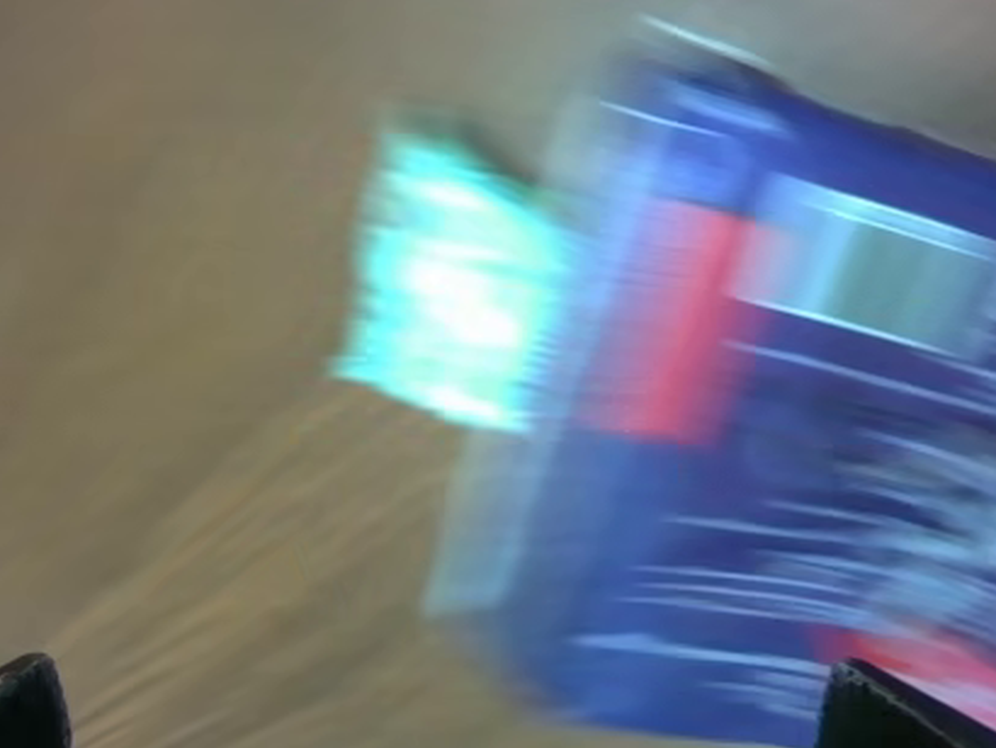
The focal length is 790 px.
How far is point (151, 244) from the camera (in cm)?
28.2
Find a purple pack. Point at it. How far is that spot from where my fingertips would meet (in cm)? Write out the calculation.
Where the fingertips would meet: pixel (435, 701), depth ~ 9.5 cm
Purple pack: pixel (868, 460), depth ~ 19.8 cm
Ahead = object depth - fingertip depth = 19.8 - 9.5 = 10.3 cm
Right of the fingertips ~ 10.9 cm
Down from the fingertips ~ -2.3 cm
Straight-line distance = sqrt(ahead**2 + right**2 + down**2) = sqrt(10.3**2 + 10.9**2 + (-2.3)**2) = 15.2 cm
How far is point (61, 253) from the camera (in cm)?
30.2
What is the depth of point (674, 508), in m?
0.22
